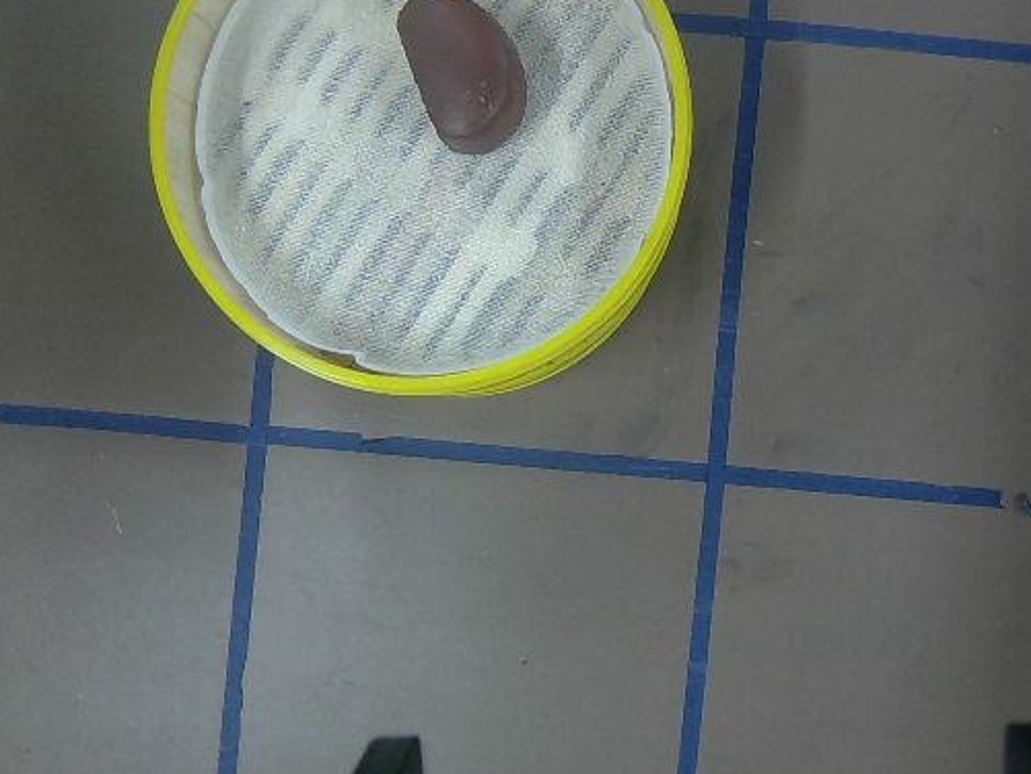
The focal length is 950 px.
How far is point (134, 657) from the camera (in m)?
0.502
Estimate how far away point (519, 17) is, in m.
0.419
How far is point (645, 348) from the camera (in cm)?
50.4
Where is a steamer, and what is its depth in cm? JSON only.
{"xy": [387, 258], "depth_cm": 42.0}
